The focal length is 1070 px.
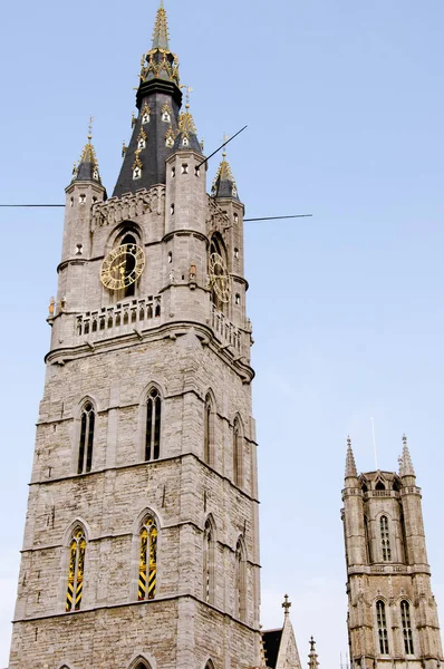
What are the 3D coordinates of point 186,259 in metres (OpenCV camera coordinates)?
(-1.36, -2.92, 41.34)

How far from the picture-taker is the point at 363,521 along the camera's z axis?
240 feet

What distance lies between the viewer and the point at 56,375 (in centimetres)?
4128

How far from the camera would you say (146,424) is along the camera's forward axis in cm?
3856

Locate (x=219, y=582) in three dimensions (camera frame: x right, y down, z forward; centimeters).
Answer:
(-10, 853, 3659)

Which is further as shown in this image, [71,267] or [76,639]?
[71,267]

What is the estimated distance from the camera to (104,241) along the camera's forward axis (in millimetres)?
43938

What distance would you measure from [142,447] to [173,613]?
637cm

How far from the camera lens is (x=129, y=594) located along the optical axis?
35.2 metres

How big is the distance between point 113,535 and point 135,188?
15.9 meters

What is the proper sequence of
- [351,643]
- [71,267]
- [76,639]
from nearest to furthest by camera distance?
1. [76,639]
2. [71,267]
3. [351,643]

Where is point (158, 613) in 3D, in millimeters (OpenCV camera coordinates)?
(-2036, 9026, 34406)

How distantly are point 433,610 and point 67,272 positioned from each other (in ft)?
127

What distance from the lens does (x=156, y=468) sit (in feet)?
122

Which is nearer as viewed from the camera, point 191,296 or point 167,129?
point 191,296

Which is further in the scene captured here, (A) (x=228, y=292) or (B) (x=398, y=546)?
(B) (x=398, y=546)

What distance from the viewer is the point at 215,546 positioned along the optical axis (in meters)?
37.0

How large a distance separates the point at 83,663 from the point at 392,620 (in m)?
38.8

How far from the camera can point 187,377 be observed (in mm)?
38438

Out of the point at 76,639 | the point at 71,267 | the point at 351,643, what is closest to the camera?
the point at 76,639

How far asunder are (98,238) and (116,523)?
1299cm

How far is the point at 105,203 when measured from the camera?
44.9 m

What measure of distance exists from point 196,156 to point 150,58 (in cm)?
1018
